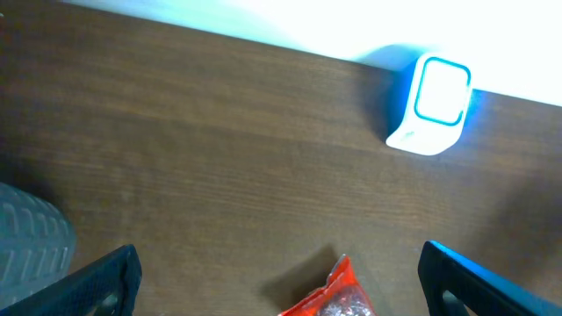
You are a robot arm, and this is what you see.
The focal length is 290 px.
Prompt: Estimate the actual length of the glowing barcode scanner at (428, 115).
Response: It comes to about 13.8 cm.

Prompt: Please tell me the depth of the red crinkly plastic snack packet at (338, 299) as seen from the camera.
Response: The depth is 33.1 cm.

